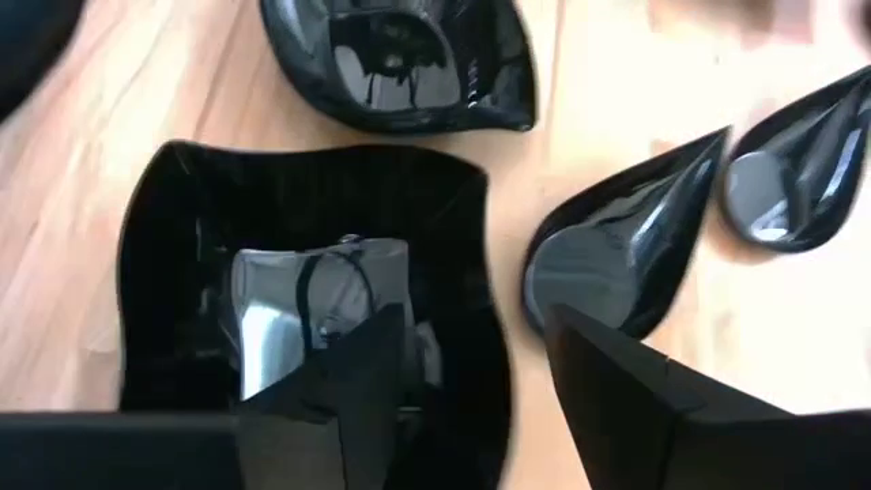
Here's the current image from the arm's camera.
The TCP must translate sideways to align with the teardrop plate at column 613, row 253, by 4.9 centimetres to the right.
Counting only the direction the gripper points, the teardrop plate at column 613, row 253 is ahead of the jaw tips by 4.3 centimetres.
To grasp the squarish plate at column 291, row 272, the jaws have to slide left.
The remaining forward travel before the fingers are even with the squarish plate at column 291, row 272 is 1.7 centimetres.
